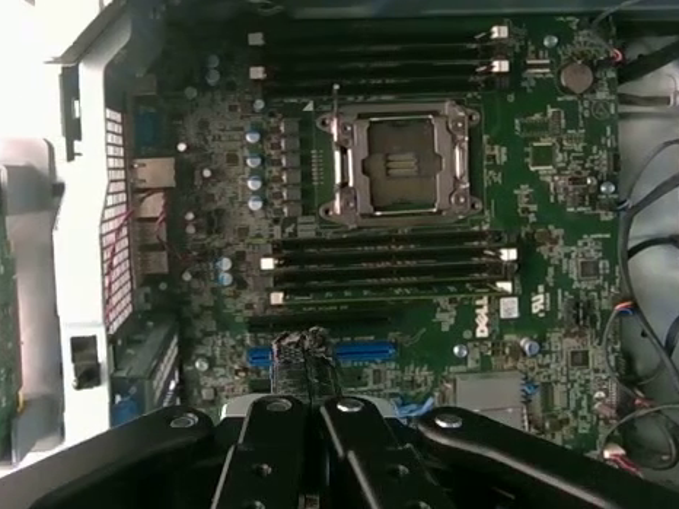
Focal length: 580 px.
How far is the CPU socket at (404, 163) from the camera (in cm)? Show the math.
True size ≈ 8.3 cm
Opposite edges: (336, 165), (468, 162)
Apparent size = √((468 - 336)² + (165 - 162)²) = 132 px
Distance = focal length × true size / apparent size = 580 × 8.3 / 132 = 36.5 cm
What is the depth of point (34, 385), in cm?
37.4
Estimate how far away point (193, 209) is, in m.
0.36
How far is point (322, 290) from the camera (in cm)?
35.8
